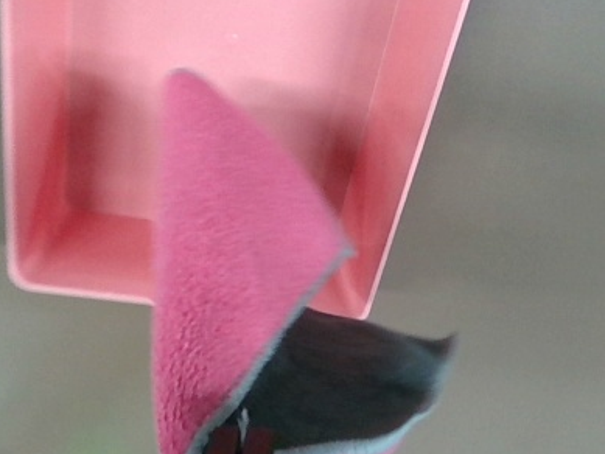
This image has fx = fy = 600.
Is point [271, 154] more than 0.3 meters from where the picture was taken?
No.
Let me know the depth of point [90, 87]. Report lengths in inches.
16.8 inches.
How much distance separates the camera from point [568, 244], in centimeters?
53.6 centimeters.
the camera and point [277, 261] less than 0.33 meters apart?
Yes.
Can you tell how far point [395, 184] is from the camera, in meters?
0.395 meters.
